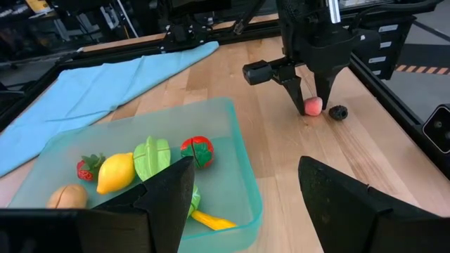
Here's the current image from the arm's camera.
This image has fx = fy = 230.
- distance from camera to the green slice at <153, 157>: 11 inches
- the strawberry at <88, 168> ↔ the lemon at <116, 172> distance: 2 inches
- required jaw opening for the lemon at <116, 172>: 2 inches
